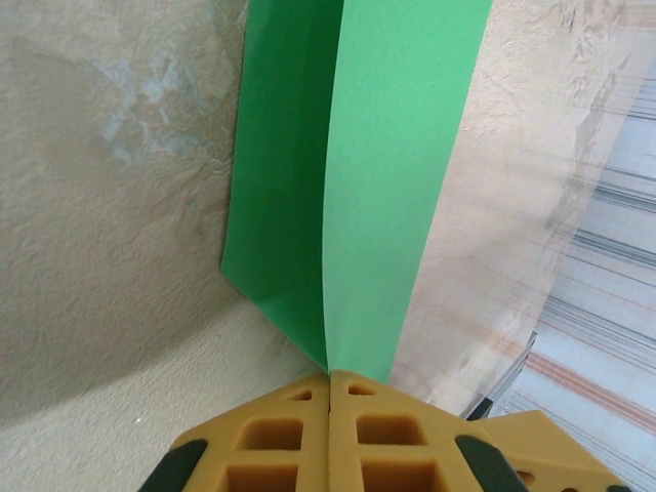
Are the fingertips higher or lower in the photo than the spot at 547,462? higher
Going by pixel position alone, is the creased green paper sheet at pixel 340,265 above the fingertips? yes
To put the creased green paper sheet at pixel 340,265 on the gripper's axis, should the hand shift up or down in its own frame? up
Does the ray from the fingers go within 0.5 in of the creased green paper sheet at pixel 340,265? no
